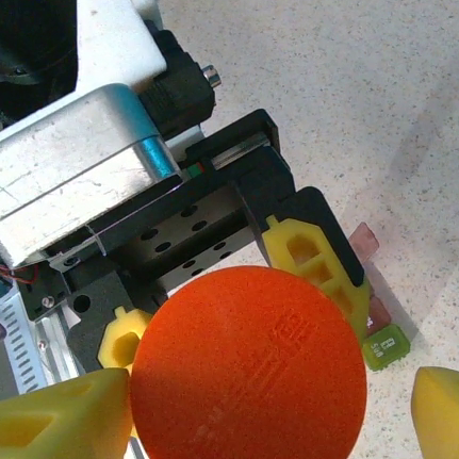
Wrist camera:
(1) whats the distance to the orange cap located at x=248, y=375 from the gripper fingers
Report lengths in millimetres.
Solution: 10 mm.
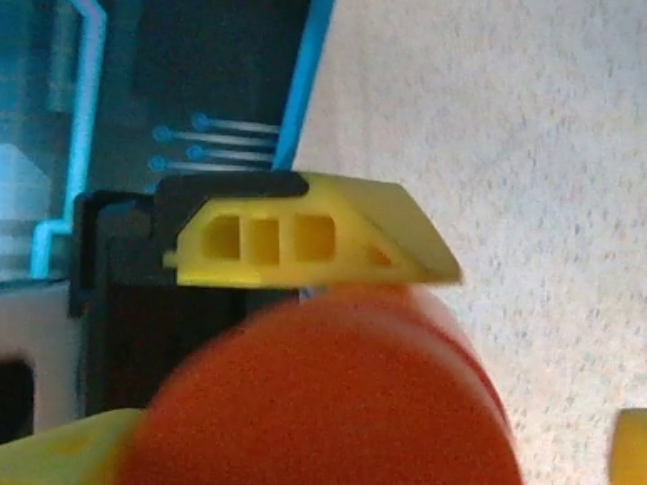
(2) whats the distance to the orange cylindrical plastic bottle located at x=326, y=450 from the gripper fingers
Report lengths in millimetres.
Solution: 22 mm.
